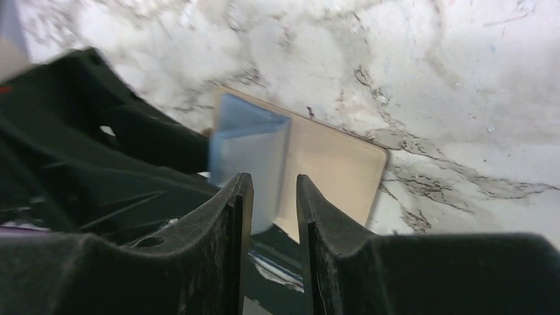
How far would the fingers have to move in a straight line to touch the tan folding card holder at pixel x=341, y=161?
[1] 0.27 m
[2] 0.48 m
[3] 0.09 m
[4] 0.15 m
=> 3
